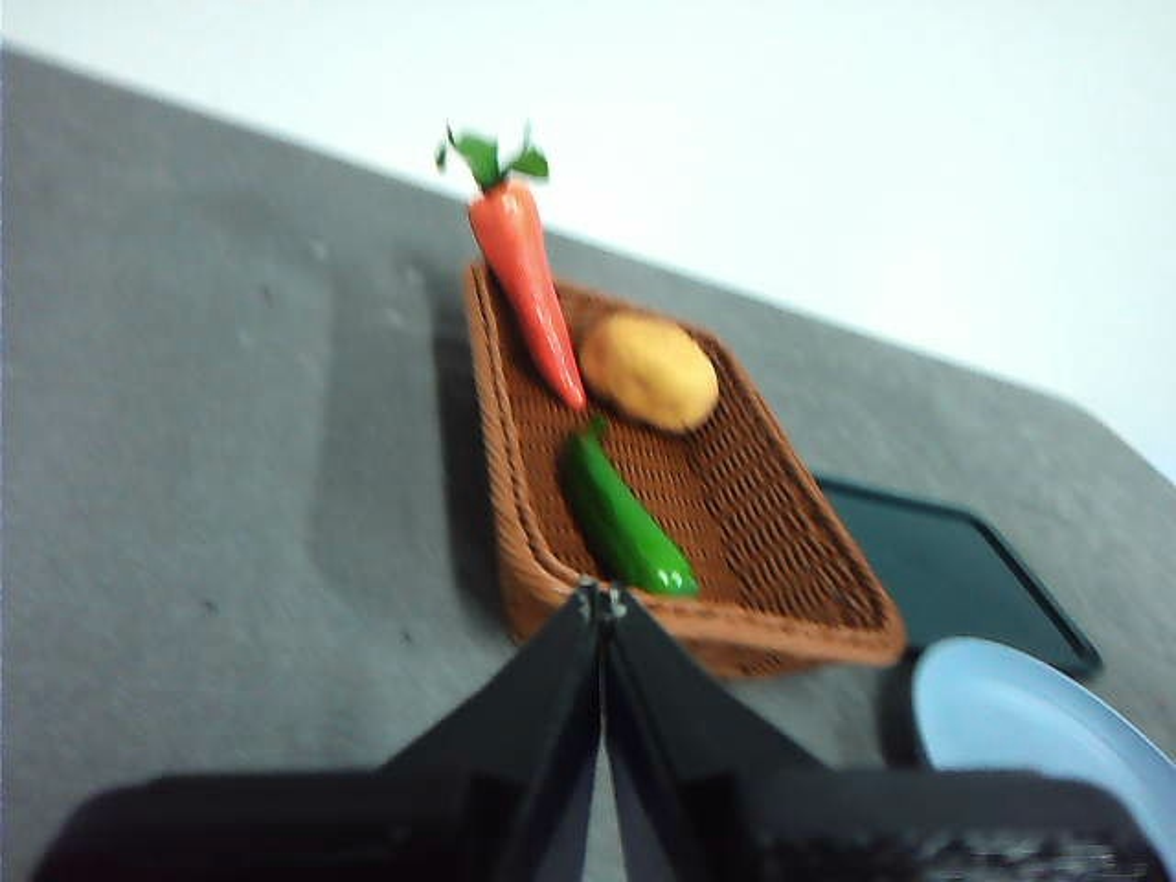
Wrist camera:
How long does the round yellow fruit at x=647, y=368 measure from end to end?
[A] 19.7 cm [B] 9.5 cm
[B]
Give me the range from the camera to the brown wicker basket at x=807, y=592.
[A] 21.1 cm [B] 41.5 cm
[B]
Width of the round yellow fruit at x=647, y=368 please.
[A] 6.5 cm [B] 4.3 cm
[A]
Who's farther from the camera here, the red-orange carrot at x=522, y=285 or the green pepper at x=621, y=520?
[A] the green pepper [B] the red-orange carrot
[B]
